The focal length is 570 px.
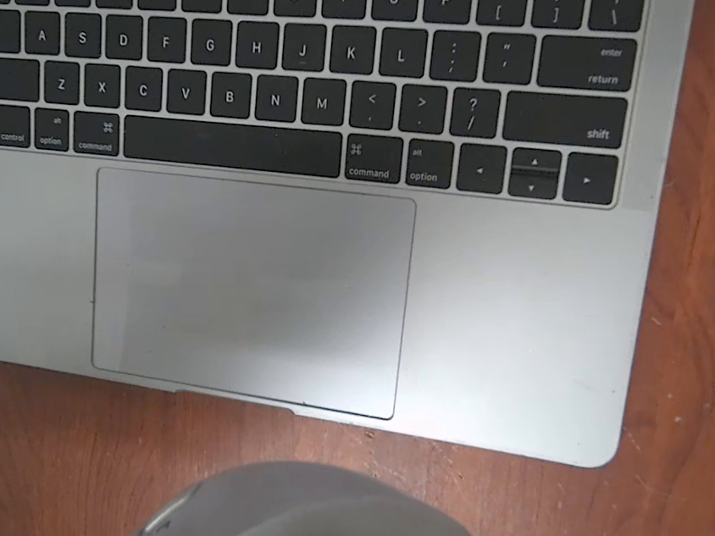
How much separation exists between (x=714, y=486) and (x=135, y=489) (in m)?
0.25

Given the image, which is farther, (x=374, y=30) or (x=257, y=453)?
(x=257, y=453)

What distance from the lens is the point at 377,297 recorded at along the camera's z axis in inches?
9.17

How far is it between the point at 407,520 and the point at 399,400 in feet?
0.43

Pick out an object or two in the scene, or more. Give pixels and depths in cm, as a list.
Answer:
- silver laptop (252, 287): 23.8 cm
- light grey mouse (408, 516): 10.7 cm

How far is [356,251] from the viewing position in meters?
0.23

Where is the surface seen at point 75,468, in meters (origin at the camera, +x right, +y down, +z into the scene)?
(-0.137, 0.090, 0.265)

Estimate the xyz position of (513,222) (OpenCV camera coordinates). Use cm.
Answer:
(5.9, -1.6, 22.4)

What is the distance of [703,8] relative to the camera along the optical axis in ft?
0.70

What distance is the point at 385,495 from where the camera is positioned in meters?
0.11

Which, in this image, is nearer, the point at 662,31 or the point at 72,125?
the point at 662,31

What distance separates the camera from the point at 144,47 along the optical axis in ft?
0.75

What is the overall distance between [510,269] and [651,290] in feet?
0.18

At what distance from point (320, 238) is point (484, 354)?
79 mm

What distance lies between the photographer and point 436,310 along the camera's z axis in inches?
9.12

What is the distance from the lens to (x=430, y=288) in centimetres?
23.0

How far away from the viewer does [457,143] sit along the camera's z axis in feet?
0.73

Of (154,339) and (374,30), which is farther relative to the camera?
(154,339)
